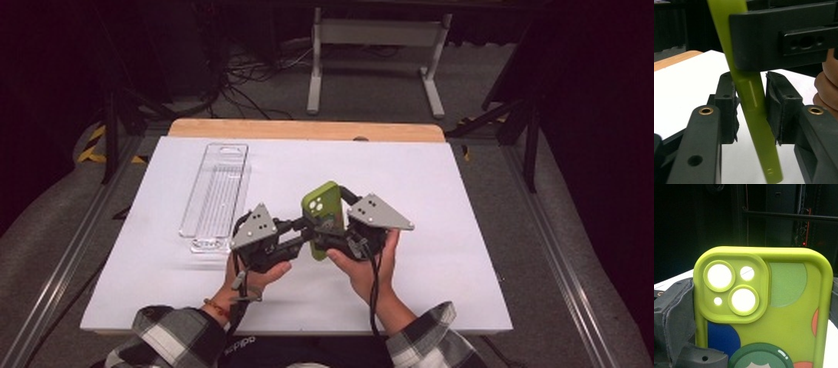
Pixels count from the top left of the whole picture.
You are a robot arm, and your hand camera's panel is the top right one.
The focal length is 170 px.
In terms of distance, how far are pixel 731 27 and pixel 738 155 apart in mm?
205

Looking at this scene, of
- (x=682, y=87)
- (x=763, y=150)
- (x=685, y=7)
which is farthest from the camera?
(x=685, y=7)

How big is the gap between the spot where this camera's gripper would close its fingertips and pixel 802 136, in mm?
44

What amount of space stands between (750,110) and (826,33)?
0.184 feet

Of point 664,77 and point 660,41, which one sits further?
point 660,41

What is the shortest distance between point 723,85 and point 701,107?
0.068 feet

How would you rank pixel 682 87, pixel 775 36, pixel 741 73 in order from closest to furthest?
pixel 775 36 < pixel 741 73 < pixel 682 87

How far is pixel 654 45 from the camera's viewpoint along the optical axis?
212.0cm

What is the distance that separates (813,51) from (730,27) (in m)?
0.037

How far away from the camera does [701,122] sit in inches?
2.59

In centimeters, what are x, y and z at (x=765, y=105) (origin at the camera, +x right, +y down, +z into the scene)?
(1.2, 0.8, 10.1)

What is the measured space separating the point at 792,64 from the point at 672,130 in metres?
0.250

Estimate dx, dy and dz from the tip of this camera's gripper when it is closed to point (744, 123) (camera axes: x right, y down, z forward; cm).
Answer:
(-0.8, 5.3, 18.5)

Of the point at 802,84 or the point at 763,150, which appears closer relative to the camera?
the point at 763,150

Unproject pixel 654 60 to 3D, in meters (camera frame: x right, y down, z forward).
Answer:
(-1.141, -0.396, 2.024)

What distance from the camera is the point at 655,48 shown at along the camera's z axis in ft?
7.064

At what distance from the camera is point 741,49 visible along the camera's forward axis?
2.68 inches

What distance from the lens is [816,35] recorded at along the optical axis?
65 millimetres

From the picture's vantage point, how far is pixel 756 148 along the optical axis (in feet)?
0.384

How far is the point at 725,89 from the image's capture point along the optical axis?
87 mm

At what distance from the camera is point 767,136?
4.36 inches

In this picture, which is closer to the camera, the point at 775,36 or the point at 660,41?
the point at 775,36

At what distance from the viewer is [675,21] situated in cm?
222.4

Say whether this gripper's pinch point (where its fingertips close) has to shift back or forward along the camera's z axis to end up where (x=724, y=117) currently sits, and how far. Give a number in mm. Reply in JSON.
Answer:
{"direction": "back", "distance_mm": 30}

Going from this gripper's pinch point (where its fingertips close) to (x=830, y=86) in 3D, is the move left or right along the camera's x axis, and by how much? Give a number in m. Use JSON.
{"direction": "right", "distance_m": 0.064}

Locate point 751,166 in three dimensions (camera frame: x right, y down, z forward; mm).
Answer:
(8, 101, 224)

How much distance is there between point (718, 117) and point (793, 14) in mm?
50
